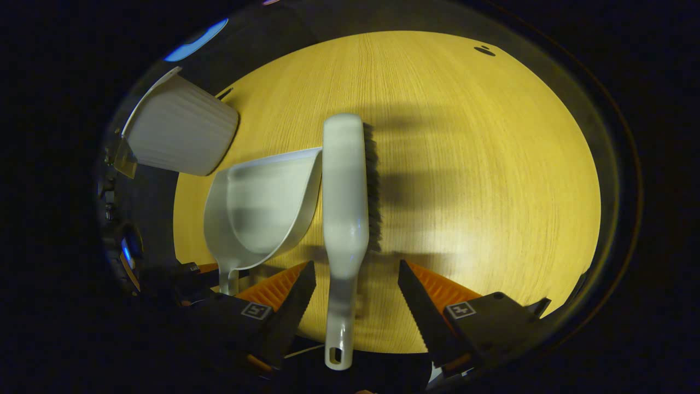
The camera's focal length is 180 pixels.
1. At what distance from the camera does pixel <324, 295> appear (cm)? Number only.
16.0
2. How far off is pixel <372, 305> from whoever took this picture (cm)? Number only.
14.7
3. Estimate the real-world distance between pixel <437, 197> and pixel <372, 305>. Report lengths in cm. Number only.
13.6
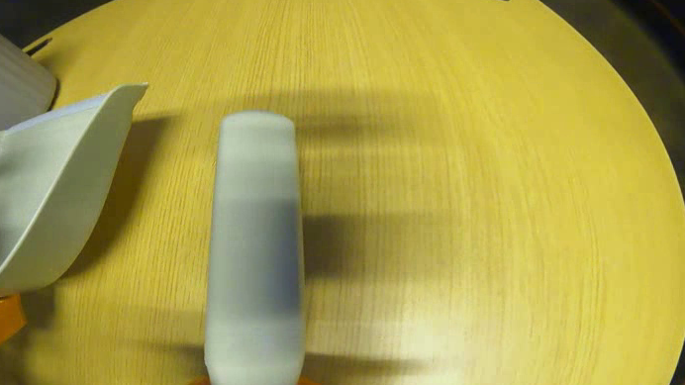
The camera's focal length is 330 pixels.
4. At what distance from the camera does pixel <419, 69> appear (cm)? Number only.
17.6
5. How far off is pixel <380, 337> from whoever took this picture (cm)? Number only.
11.7
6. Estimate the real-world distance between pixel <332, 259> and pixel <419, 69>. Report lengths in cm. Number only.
13.6
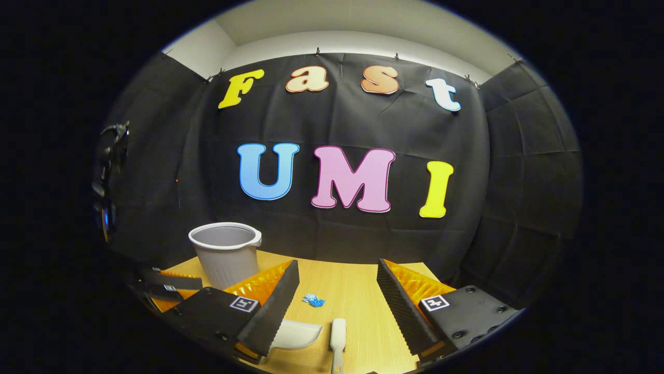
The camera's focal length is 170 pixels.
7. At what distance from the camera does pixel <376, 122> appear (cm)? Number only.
66.1
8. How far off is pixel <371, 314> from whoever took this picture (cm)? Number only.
37.2
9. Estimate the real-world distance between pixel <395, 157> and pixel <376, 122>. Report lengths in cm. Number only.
19.1
